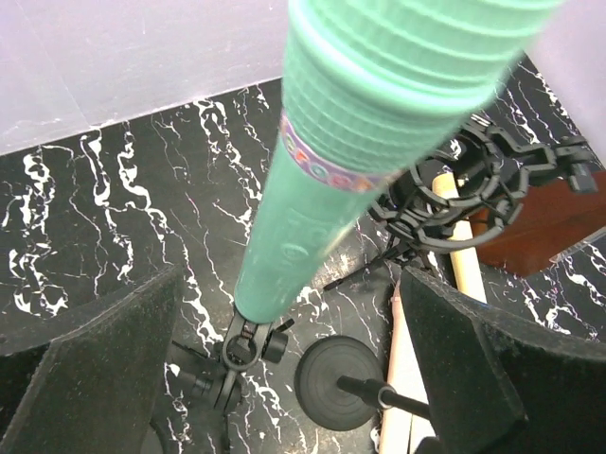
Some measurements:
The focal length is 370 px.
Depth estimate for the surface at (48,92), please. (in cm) 41.9
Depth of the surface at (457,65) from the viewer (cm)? 6.1
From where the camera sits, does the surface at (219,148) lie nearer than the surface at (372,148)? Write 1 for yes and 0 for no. 0
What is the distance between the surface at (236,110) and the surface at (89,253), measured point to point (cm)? 27.8
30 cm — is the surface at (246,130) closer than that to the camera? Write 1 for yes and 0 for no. 0
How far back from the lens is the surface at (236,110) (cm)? 54.3
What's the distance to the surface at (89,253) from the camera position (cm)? 45.2
